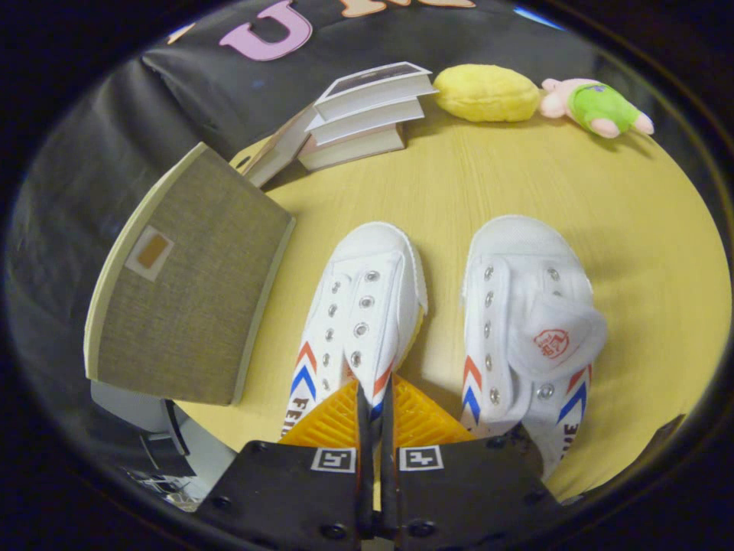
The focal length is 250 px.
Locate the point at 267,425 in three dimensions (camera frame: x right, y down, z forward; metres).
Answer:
(-0.107, 0.177, 0.203)

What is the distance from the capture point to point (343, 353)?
137mm

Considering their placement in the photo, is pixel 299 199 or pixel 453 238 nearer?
pixel 453 238

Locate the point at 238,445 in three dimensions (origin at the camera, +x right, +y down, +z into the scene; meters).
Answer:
(-0.159, 0.230, 0.201)

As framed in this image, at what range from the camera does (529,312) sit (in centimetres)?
10.5

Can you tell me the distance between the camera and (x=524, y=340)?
0.099 m

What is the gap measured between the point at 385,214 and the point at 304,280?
12.0 centimetres

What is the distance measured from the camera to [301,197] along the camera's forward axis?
348 millimetres

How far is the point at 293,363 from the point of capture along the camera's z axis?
22.4cm

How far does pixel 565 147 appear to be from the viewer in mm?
198

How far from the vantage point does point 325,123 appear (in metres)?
0.281

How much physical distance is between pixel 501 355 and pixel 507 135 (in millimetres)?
317

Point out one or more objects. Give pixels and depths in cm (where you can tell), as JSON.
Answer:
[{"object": "storage box", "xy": [187, 283], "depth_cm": 18.6}, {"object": "round table", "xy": [494, 184], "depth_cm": 22.2}, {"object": "soft yellow toy", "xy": [487, 93]}]

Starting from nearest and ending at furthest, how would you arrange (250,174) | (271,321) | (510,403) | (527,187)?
(510,403)
(527,187)
(271,321)
(250,174)

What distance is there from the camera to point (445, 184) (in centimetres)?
24.9

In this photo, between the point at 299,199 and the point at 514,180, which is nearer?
the point at 514,180

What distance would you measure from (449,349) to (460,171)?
21.6cm
